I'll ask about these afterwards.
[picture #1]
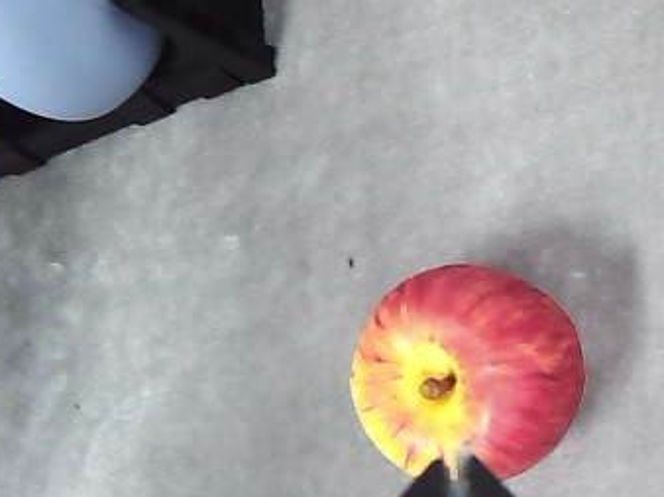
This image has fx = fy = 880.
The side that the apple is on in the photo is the right.
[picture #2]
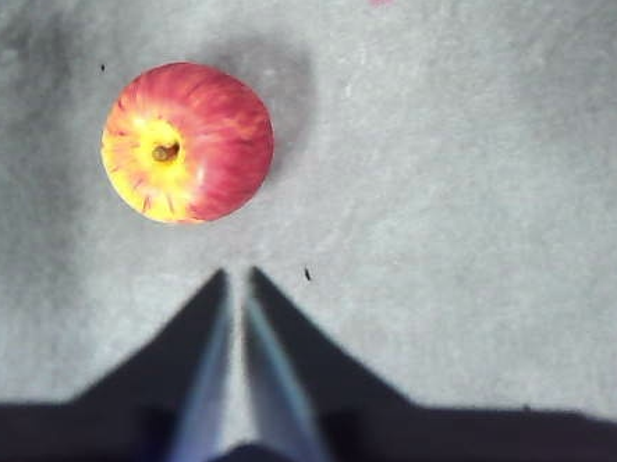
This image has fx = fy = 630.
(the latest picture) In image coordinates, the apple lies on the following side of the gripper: left.
